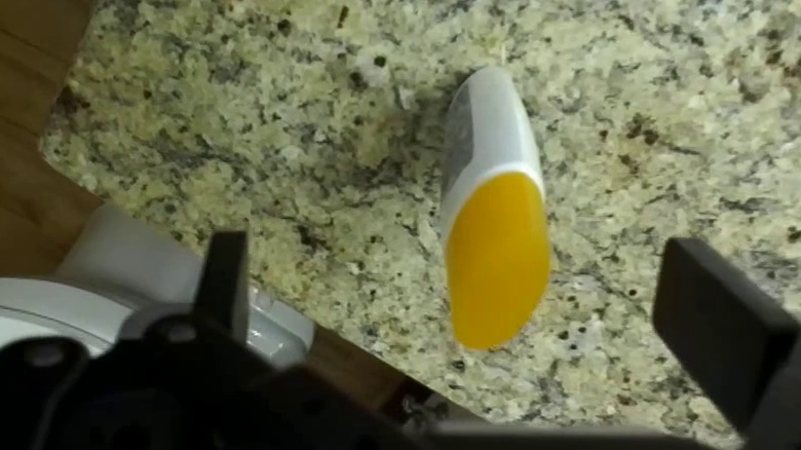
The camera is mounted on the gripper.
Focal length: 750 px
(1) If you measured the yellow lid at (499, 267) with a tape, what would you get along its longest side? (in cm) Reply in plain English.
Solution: Maybe 4.0 centimetres.
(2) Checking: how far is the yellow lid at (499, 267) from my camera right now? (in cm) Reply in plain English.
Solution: 17.2 centimetres, roughly.
